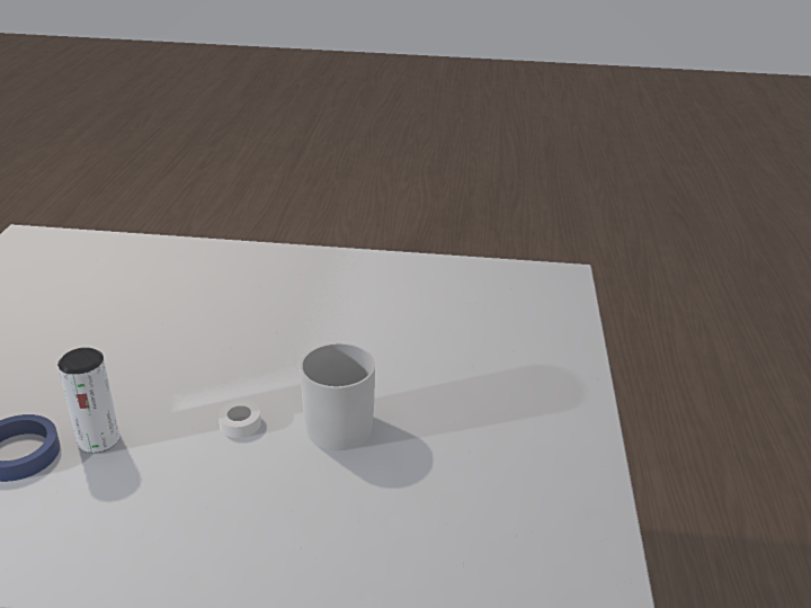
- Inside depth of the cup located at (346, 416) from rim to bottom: 0.100m
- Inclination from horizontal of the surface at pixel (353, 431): 87°
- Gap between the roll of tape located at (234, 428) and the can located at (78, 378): 0.127m
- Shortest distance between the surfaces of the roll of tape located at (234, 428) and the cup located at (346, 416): 0.060m
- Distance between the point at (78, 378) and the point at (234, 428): 0.205m
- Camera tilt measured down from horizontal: 32°
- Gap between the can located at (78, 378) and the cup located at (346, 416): 0.237m
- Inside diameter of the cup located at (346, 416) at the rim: 0.090m
